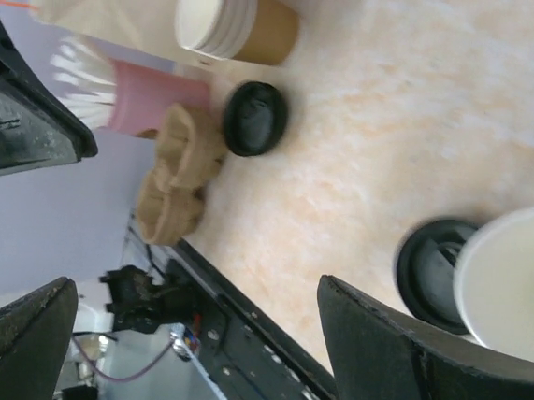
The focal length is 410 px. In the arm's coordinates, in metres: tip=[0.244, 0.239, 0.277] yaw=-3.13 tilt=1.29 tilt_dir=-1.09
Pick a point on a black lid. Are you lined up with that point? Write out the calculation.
Black lid: at (255, 112)
Spot straight below the gripper: (505, 288)
Offset right in the image ≈ -0.238 m
Offset up in the image ≈ 0.218 m
Image right, in the arm's axes = (cos(yaw), sin(yaw)) = (cos(-3.13), sin(-3.13)) = (-1.000, -0.012)
Image up, in the arm's axes = (-sin(yaw), cos(yaw)) = (0.012, -1.000)
Move = offset right × image right + offset up × image up = -0.238 × (-1.000, -0.012) + 0.218 × (0.012, -1.000) = (0.241, -0.215) m
Goal = tip + move = (0.244, 0.239) + (0.241, -0.215) = (0.485, 0.024) m
Distance to move = √(0.241² + (-0.215)²) = 0.323 m
Lined up (within 0.02 m)? 0.323 ≥ 0.02, so no
